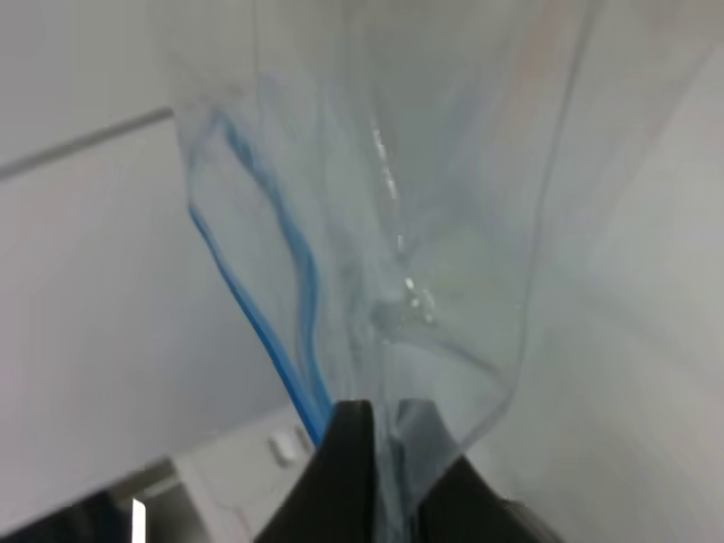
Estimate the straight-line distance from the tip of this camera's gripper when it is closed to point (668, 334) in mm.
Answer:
175

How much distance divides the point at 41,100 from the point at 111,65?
0.201 ft

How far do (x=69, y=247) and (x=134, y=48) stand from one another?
0.186 meters

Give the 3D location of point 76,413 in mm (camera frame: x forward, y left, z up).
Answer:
(684, 282, -137)

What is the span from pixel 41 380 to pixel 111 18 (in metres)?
0.347

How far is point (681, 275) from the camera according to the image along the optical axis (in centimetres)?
23.3

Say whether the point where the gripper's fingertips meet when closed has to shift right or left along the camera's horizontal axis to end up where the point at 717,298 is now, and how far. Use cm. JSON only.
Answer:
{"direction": "right", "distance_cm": 10.9}

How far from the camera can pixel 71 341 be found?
64.6 centimetres

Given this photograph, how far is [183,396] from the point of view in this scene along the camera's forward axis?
2.310 feet

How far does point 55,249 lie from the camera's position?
60.1cm

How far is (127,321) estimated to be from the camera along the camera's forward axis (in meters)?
0.649

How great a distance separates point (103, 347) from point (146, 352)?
0.129 ft

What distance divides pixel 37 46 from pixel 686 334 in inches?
19.08

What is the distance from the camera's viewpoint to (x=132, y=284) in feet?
2.075

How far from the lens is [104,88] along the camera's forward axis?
54.1 cm

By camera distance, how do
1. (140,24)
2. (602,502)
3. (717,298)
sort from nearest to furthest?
(717,298) → (602,502) → (140,24)

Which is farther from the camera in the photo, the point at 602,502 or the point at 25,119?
the point at 25,119

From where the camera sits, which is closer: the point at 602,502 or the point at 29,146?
the point at 602,502

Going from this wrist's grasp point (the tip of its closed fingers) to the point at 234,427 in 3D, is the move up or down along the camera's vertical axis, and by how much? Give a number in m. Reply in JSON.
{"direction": "down", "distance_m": 0.132}

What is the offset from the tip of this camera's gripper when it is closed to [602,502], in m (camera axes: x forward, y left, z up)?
(0.258, -0.128, -0.094)

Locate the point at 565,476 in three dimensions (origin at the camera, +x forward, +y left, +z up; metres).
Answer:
(0.412, -0.123, -0.120)

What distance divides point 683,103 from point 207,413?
61.3 cm

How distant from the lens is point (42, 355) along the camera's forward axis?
0.645m

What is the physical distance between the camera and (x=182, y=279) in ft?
2.104

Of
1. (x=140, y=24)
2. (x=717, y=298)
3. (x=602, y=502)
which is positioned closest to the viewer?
(x=717, y=298)

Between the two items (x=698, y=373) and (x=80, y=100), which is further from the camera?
(x=80, y=100)

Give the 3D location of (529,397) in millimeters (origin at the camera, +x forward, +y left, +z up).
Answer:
(415, -103, -74)
